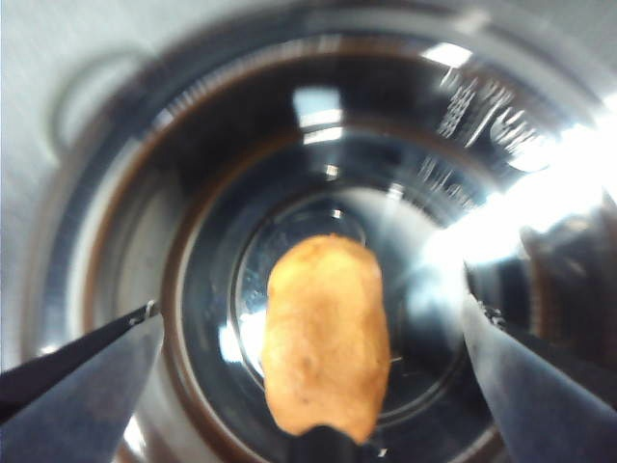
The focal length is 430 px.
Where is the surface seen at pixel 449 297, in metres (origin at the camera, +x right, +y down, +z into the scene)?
(0.069, 0.035, 0.225)

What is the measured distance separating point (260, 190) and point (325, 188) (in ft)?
0.12

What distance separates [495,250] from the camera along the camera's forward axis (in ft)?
0.71

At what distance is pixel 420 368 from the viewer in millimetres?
218

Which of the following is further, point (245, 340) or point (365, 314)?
point (245, 340)

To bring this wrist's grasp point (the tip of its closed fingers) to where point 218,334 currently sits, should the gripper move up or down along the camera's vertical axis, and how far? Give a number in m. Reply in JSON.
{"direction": "down", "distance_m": 0.029}

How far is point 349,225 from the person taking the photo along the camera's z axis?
23.5cm

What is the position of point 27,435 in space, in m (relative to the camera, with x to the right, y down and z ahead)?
(-0.050, 0.036, 0.076)

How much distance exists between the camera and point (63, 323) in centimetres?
19.3

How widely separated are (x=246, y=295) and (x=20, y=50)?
0.21 meters

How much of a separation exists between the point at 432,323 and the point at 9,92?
280 mm

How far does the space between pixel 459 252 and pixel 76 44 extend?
26.1cm

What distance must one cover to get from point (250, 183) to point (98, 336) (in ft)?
0.48

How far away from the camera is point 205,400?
0.22 meters

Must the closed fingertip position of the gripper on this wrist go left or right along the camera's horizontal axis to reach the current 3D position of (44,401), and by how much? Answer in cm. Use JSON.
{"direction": "left", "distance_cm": 4.9}

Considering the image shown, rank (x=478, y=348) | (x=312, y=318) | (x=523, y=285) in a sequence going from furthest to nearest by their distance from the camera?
1. (x=523, y=285)
2. (x=312, y=318)
3. (x=478, y=348)

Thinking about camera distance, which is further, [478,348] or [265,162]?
[265,162]

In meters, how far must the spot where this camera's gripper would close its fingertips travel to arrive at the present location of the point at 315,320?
0.02

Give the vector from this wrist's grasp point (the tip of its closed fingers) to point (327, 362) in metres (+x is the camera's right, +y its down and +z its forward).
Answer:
(0.004, 0.019, 0.014)

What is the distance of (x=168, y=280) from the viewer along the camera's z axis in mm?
225

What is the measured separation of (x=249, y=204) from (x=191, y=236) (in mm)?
35

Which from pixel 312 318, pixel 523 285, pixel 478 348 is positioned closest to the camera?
pixel 478 348

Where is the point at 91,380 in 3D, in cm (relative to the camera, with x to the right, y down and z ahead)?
(-4.8, 3.2, 9.3)

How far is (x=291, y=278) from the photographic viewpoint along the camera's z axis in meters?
0.16

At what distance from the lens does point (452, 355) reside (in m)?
0.22

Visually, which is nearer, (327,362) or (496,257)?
(327,362)

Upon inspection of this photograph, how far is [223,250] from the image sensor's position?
23.4cm
